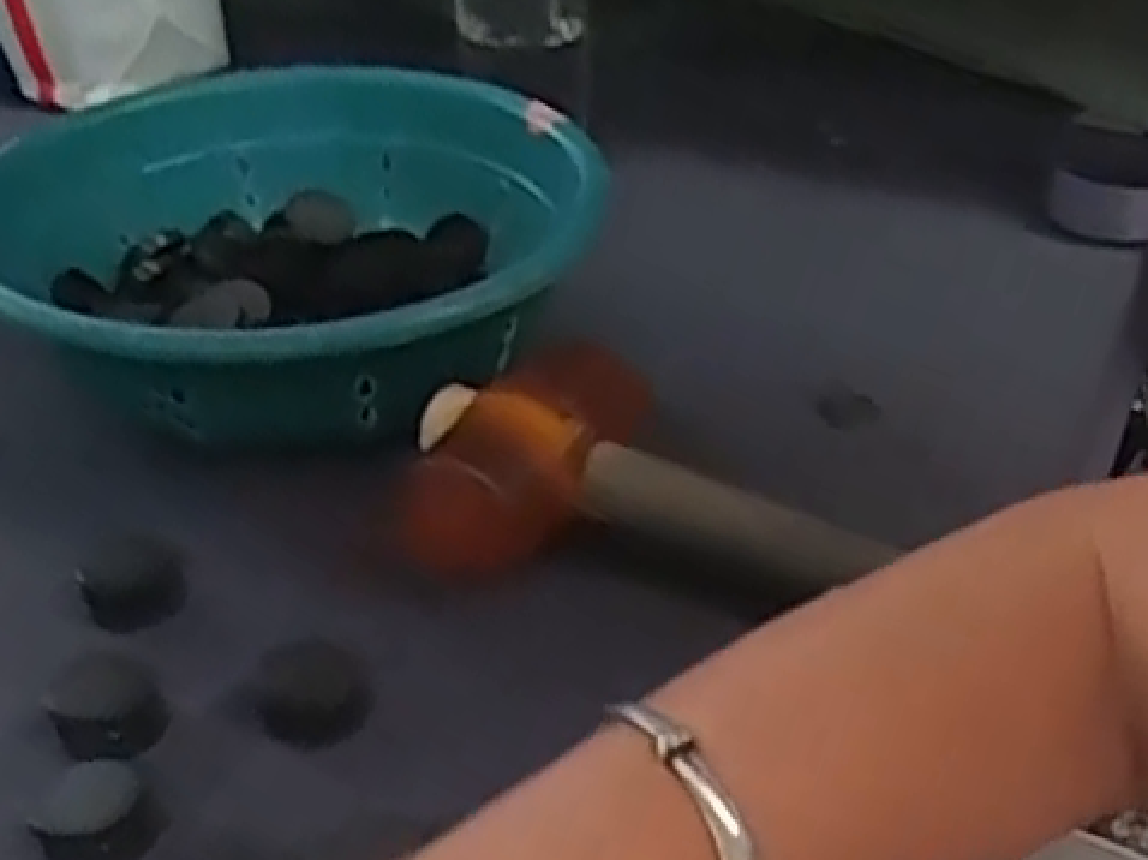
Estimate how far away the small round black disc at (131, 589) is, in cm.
53.4
